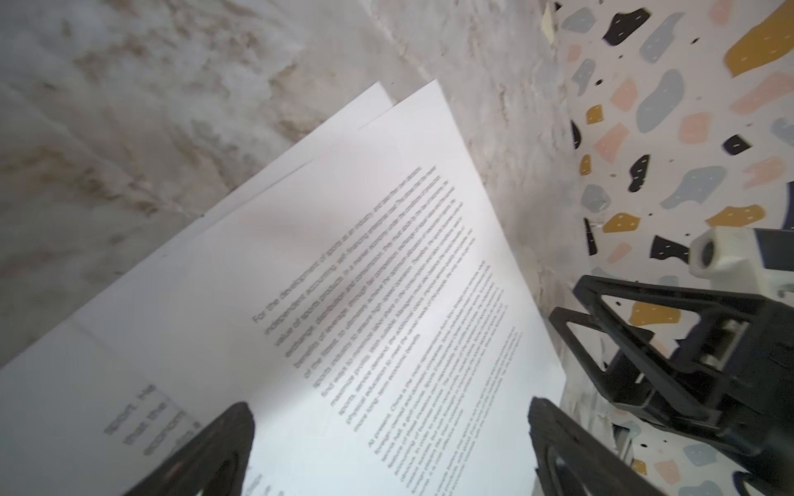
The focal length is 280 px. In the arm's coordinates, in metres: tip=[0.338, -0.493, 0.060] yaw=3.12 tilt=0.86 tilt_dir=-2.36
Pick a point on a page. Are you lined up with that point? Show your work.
Page: at (345, 308)
Going straight down, the gripper lands at: (329, 389)
Offset right in the image ≈ 0.007 m
Offset up in the image ≈ 0.033 m
Image right, in the arm's axes = (cos(yaw), sin(yaw)) = (cos(3.12), sin(3.12)) = (-1.000, 0.022)
Image up, in the arm's axes = (-sin(yaw), cos(yaw)) = (-0.022, -1.000)
Move = offset right × image right + offset up × image up = 0.007 × (-1.000, 0.022) + 0.033 × (-0.022, -1.000) = (-0.008, -0.033) m
New position = tip + move = (0.338, -0.493) + (-0.008, -0.033) = (0.330, -0.526) m
Length of the move = √((-0.008)² + (-0.033)²) = 0.034 m
Lined up (within 0.02 m)? 0.034 ≥ 0.02, so no
